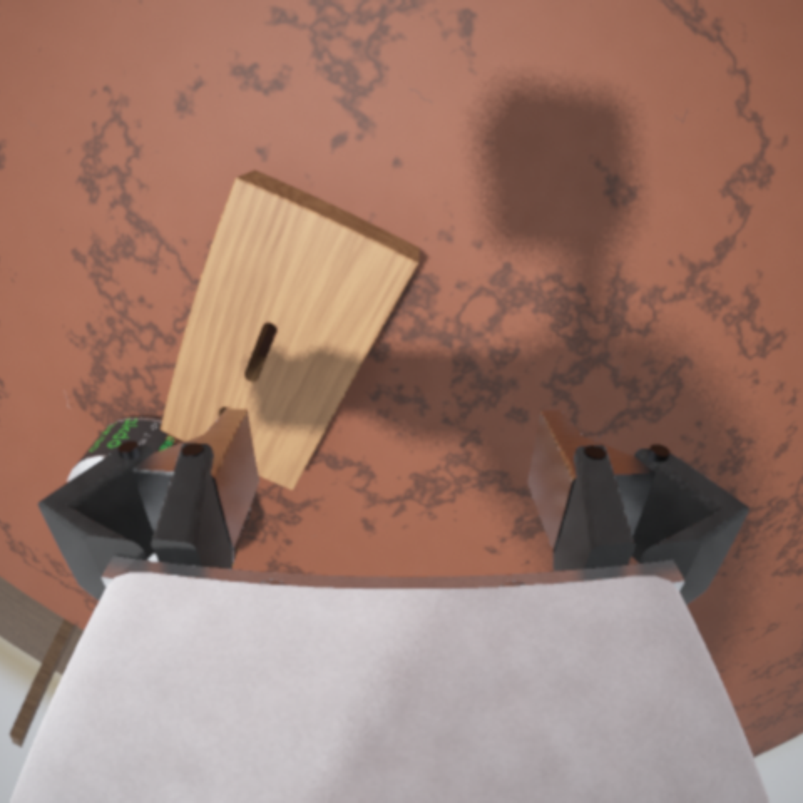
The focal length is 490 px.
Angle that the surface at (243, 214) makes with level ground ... 0 deg
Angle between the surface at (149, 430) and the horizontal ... 90 deg
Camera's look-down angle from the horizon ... 56 deg
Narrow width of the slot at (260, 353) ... 0.5cm
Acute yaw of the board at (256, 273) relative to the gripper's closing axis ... 63 deg
